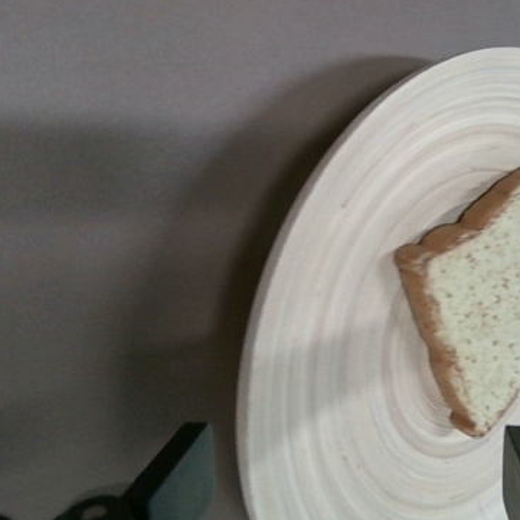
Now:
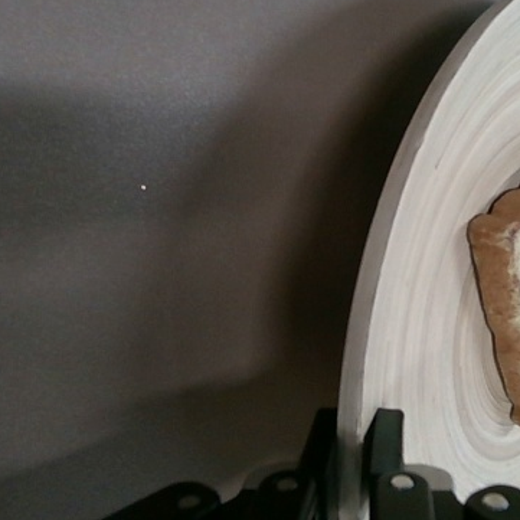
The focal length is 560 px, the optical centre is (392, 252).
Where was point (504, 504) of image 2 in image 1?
on the gripper
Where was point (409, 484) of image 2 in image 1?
on the gripper
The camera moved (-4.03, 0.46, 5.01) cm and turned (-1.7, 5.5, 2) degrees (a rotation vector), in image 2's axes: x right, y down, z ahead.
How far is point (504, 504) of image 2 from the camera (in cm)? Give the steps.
Same point in image 1: it moves with the camera, so can't triangulate
Depth by eye: about 10.9 cm
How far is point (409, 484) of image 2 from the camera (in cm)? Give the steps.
Same point in image 1: it moves with the camera, so can't triangulate
Depth by eye: about 11.8 cm
